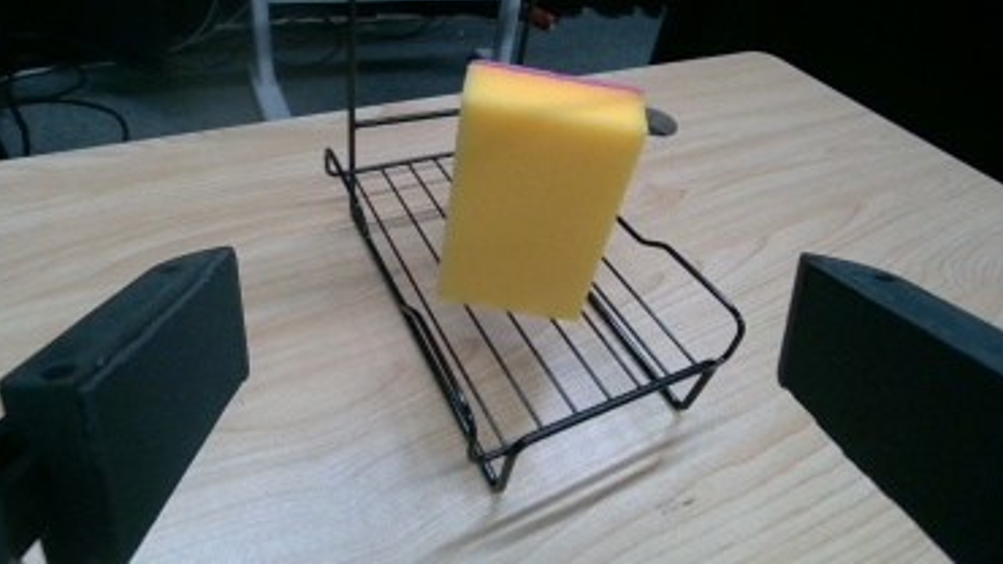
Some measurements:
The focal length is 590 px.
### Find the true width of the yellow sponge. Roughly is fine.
It's about 7 cm across.

